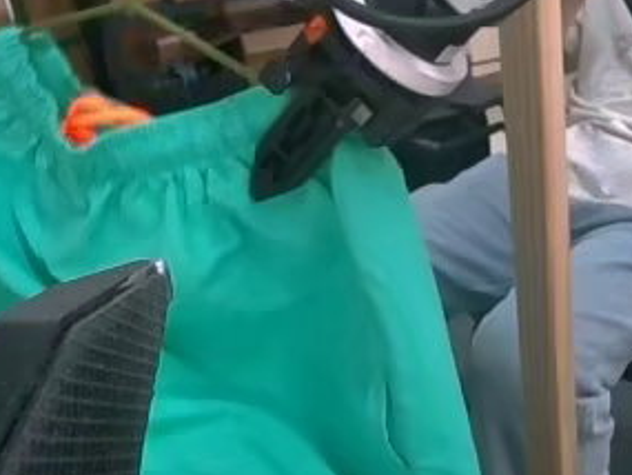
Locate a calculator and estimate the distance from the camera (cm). I can't see the calculator here.
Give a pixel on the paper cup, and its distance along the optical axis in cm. This image doesn't seem to have a paper cup in it.
If I'm looking through this camera, how far away is the upright wooden post @ (542, 405)? Give it in cm. Tell me briefly. The camera is 66.4 centimetres from the upright wooden post @ (542, 405).
